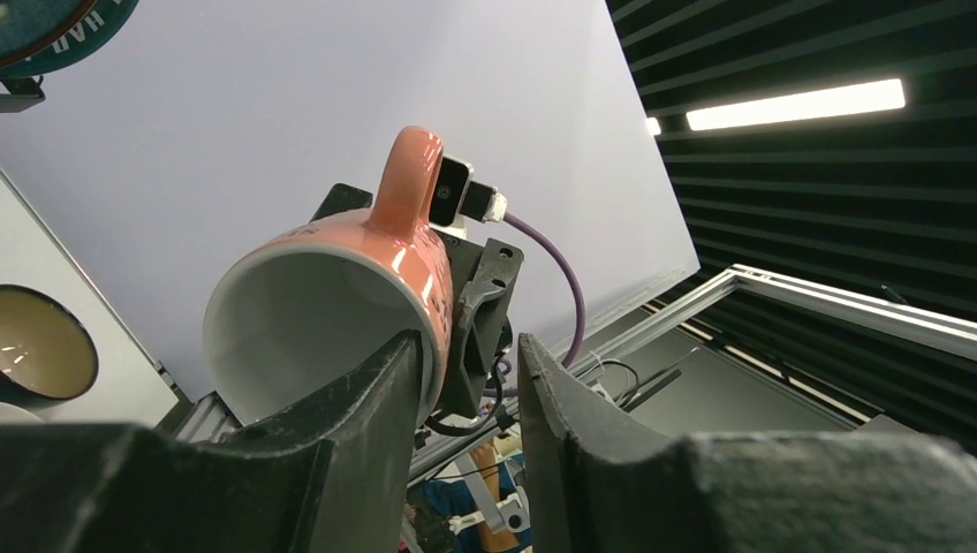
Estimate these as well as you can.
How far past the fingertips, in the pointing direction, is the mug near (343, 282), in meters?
approx. 0.039 meters

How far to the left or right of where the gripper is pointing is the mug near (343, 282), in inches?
left by 2.0 inches

